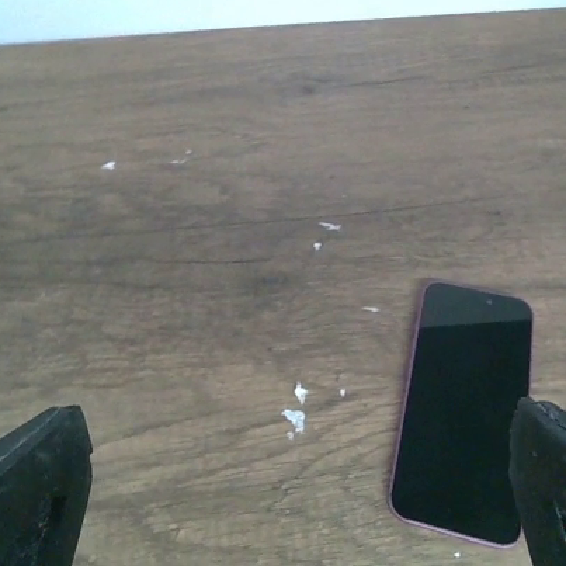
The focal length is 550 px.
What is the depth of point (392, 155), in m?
0.437
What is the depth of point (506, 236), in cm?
39.2
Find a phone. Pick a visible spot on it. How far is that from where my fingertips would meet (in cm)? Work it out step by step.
Where the fingertips would meet: at (299, 437), depth ≈ 9.5 cm
Phone: at (469, 368), depth ≈ 33.4 cm
Ahead = object depth - fingertip depth = 33.4 - 9.5 = 23.9 cm
Right of the fingertips ≈ 10.5 cm
Down from the fingertips ≈ 4.6 cm
Straight-line distance = √(ahead² + right² + down²) = √(23.9² + 10.5² + 4.6²) = 26.5 cm
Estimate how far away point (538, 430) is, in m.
0.083
